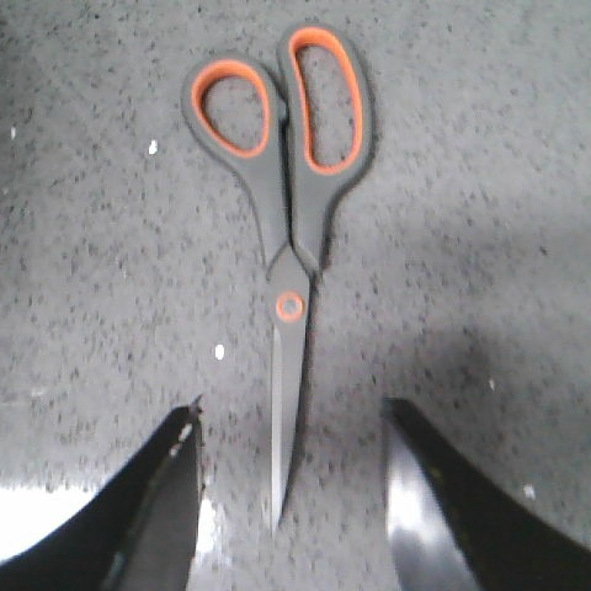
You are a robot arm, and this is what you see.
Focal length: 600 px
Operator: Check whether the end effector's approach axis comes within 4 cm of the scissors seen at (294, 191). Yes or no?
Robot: Yes
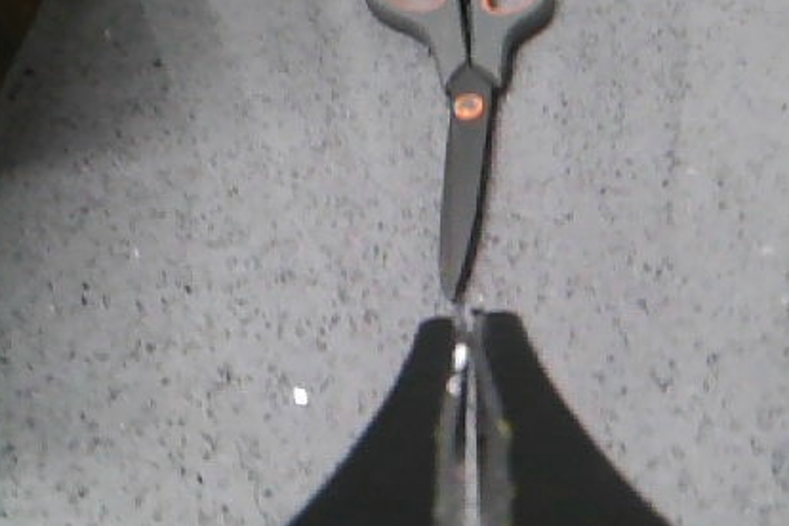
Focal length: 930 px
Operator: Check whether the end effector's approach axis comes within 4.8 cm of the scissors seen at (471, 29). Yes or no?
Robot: Yes
